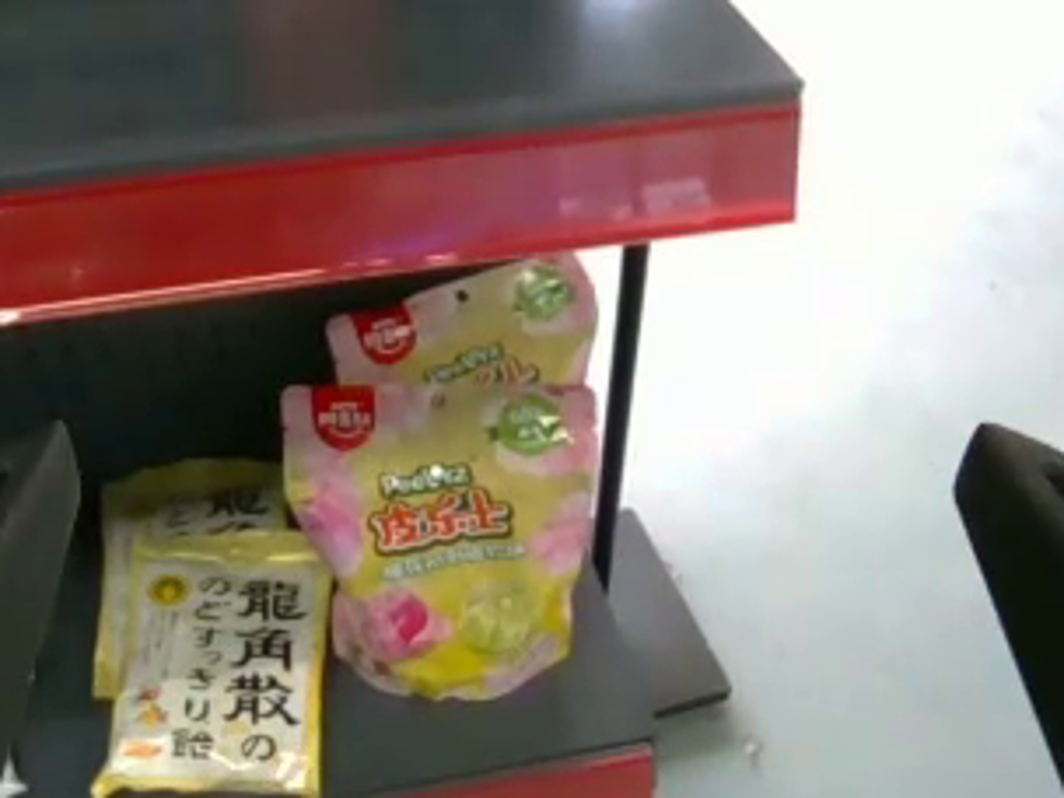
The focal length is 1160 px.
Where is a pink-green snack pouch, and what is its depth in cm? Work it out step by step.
Pixel: (439, 474)
Edge pixels: (313, 542), (589, 542)
Apparent size = 589 - 313 = 276 px
True size: about 16.0 cm
Depth = focal length * true size / apparent size = 1160 * 16.0 / 276 = 67.2 cm
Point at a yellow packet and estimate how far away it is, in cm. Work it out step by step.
Pixel: (222, 701)
Edge pixels: (124, 662), (319, 673)
Apparent size = sqrt((319 - 124)^2 + (673 - 662)^2) = 195 px
True size: about 12.2 cm
Depth = focal length * true size / apparent size = 1160 * 12.2 / 195 = 72.6 cm
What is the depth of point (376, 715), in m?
0.725
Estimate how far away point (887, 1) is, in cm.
258.6
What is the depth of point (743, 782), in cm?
127.7
